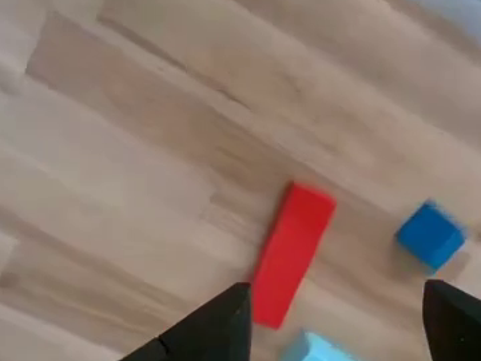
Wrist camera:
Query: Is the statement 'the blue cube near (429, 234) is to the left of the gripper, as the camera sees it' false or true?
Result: False
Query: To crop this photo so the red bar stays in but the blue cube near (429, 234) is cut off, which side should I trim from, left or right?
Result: Right
